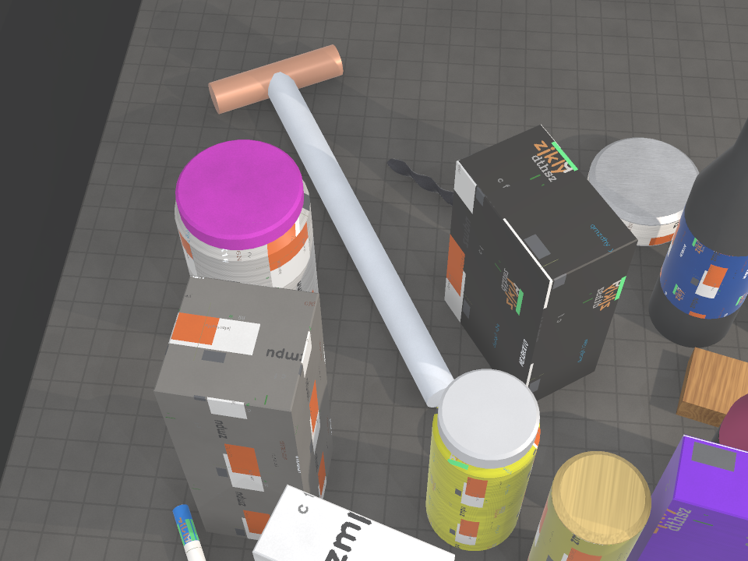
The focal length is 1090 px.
Q: Say how far the block located at (711, 386) is from the box located at (534, 261).
A: about 19.6 cm
Q: From this vantage point, how far off is the hammer located at (340, 201)?
A: about 82.8 cm
Q: How much is the distance from the hammer located at (340, 201) to the spot at pixel (315, 485)?
A: about 24.1 cm
Q: What's the depth to the can located at (644, 185)?
A: about 82.1 cm
Q: Give the depth of the box located at (534, 261) relative to the camera.
A: about 63.2 cm
